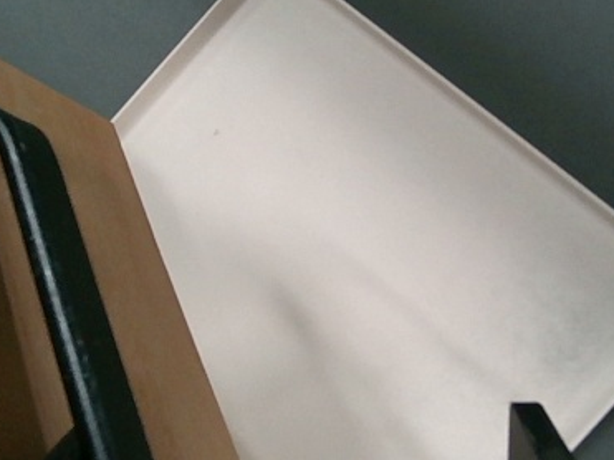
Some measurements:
Find the distance between the handle @ (67, 278) and the camera. Measure in meters.
=> 0.143 m
Find the distance between point (450, 255) and the camera. Measure in meters.
=> 0.401 m
Find the distance between point (303, 447) and the camera. Measure in meters.
=> 0.411 m
Find the distance between point (422, 62) and the camera. Measure in meters.
=> 0.427 m
Find the distance between point (192, 442) and the camera. Measure in meters.
=> 0.206 m
